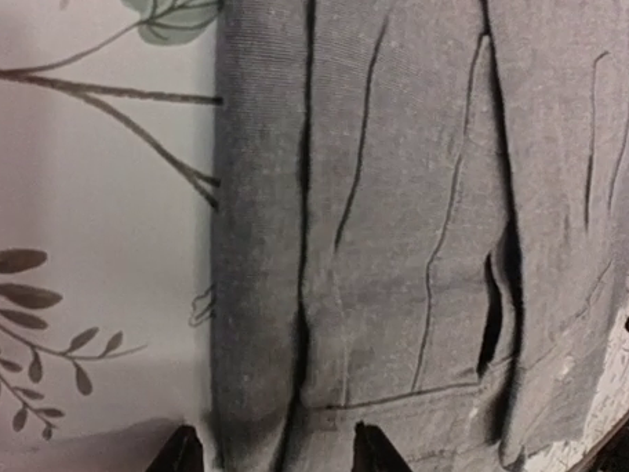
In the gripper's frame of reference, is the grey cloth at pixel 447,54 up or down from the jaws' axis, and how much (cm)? 7.6 cm up
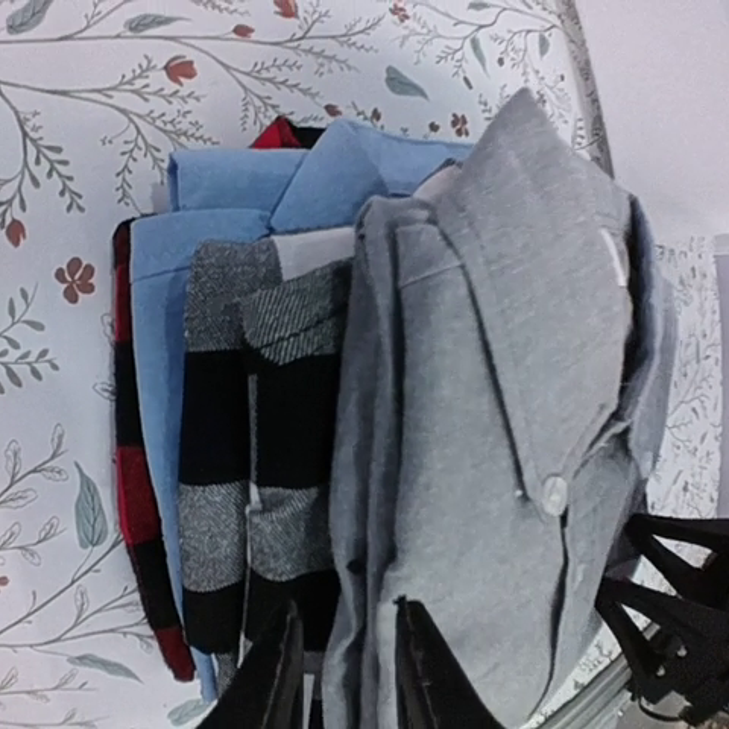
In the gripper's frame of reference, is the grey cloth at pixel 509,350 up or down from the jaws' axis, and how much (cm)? 3.7 cm up
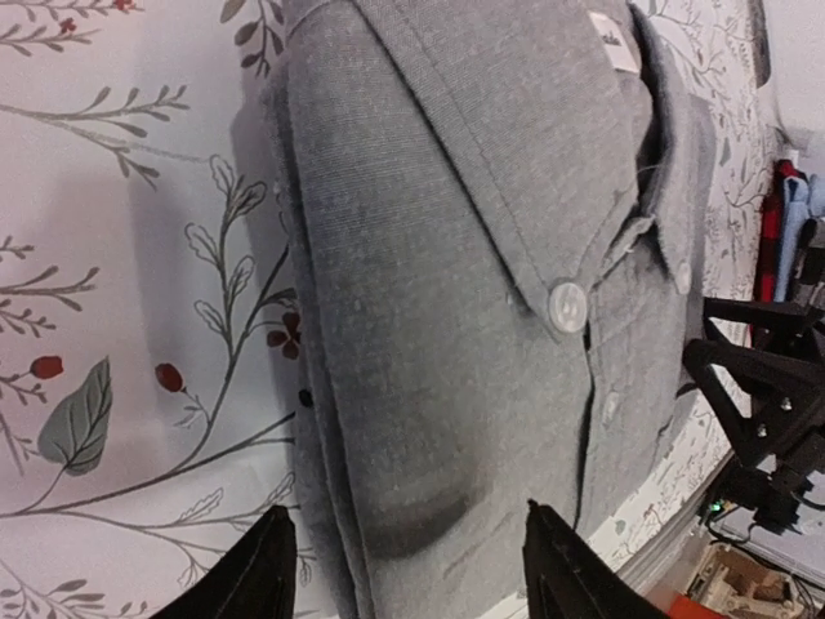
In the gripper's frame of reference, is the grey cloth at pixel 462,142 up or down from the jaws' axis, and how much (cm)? 8.0 cm up
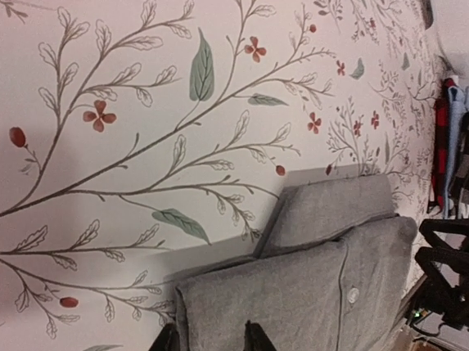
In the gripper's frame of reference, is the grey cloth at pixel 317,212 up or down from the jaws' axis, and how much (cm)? 0.8 cm up
